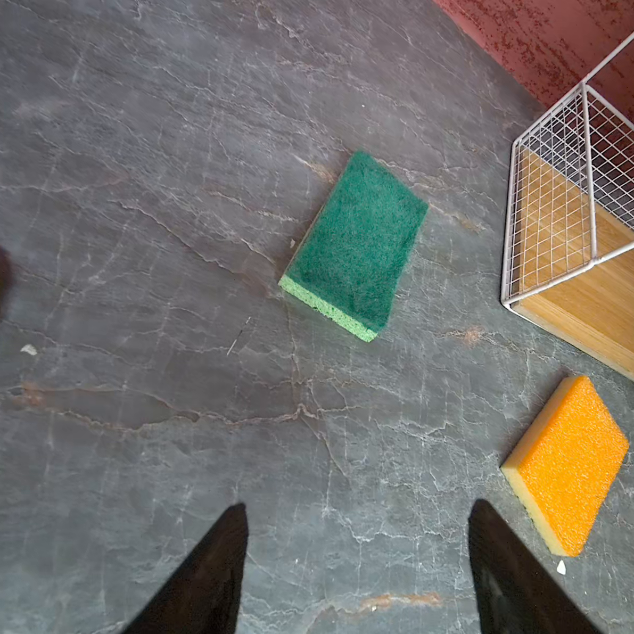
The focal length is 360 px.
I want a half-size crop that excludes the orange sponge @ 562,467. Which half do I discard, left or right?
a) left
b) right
b
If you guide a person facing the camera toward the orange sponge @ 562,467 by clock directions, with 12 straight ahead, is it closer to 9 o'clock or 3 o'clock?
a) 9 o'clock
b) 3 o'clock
a
